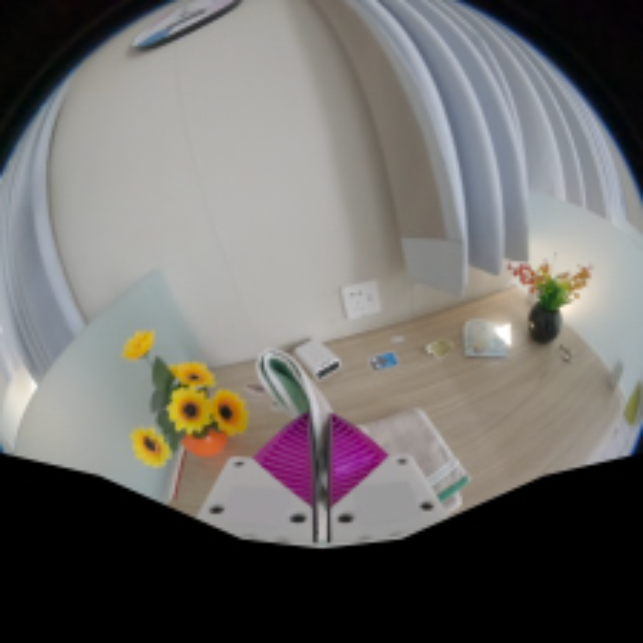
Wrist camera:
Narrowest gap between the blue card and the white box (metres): 0.06
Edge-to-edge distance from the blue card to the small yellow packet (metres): 0.07
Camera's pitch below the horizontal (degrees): 31
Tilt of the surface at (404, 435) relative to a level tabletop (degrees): 1
